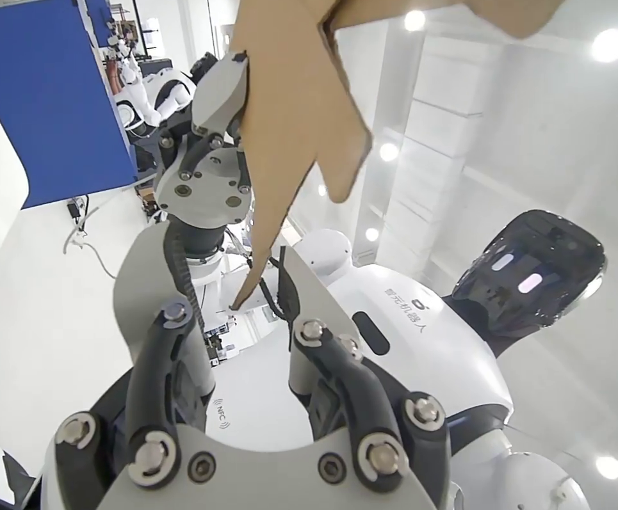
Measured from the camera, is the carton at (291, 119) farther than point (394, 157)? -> Nope
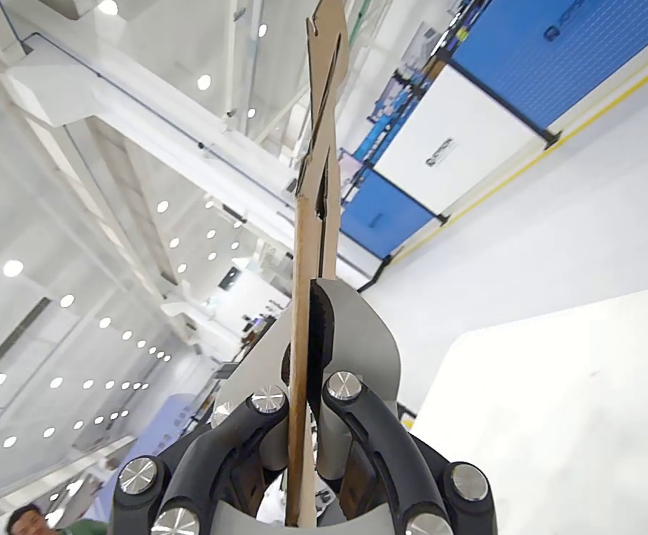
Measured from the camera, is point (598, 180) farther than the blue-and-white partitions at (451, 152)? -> Nope
